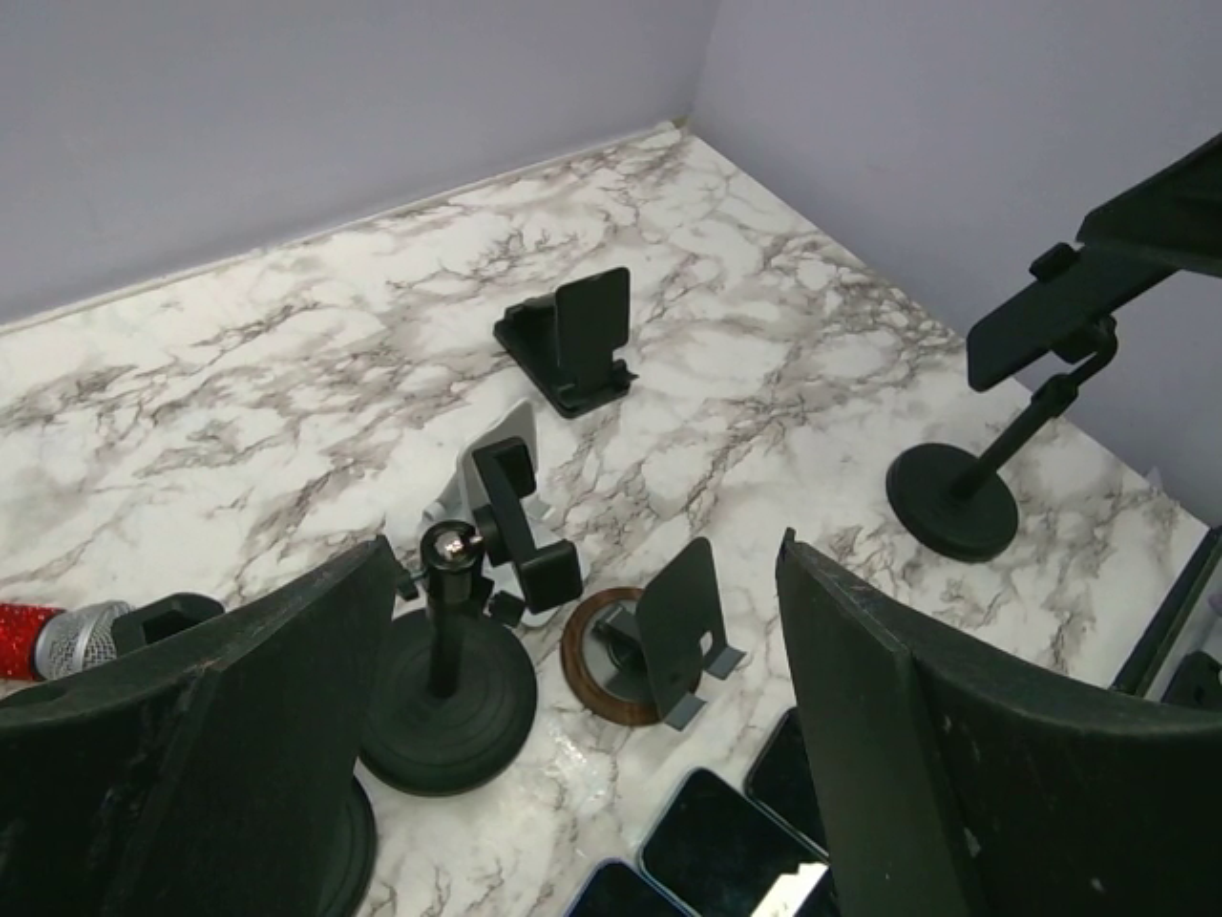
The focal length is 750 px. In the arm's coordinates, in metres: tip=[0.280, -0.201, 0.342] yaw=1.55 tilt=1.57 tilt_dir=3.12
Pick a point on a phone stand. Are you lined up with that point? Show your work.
Phone stand: pixel (652, 635)
Going straight down, the gripper lands at: (487, 886)
Gap right in the picture ≈ 0.072 m
Gap up in the picture ≈ 0.108 m
Picture right, in the arm's axes = (cos(yaw), sin(yaw)) = (cos(1.55), sin(1.55)) = (0.021, 1.000)
Picture up, in the arm's axes = (-sin(yaw), cos(yaw)) = (-1.000, 0.021)
Move = gap right × picture right + gap up × picture up = 0.072 × (0.021, 1.000) + 0.108 × (-1.000, 0.021) = (-0.106, 0.074) m
Goal = tip + move = (0.280, -0.201) + (-0.106, 0.074) = (0.174, -0.127) m
Length of the move = √((-0.106)² + 0.074²) = 0.129 m
Lined up (within 0.02 m)? 0.129 ≥ 0.02, so no
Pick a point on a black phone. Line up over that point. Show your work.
Black phone: pixel (778, 784)
Going straight down, the gripper lands at: (487, 886)
Gap right in the picture ≈ 0.168 m
Gap up in the picture ≈ 0.059 m
Picture right, in the arm's axes = (cos(yaw), sin(yaw)) = (cos(1.55), sin(1.55)) = (0.021, 1.000)
Picture up, in the arm's axes = (-sin(yaw), cos(yaw)) = (-1.000, 0.021)
Move = gap right × picture right + gap up × picture up = 0.168 × (0.021, 1.000) + 0.059 × (-1.000, 0.021) = (-0.055, 0.169) m
Goal = tip + move = (0.280, -0.201) + (-0.055, 0.169) = (0.225, -0.032) m
Length of the move = √((-0.055)² + 0.169²) = 0.178 m
Lined up to begin with (within 0.02 m)? 0.178 ≥ 0.02, so no
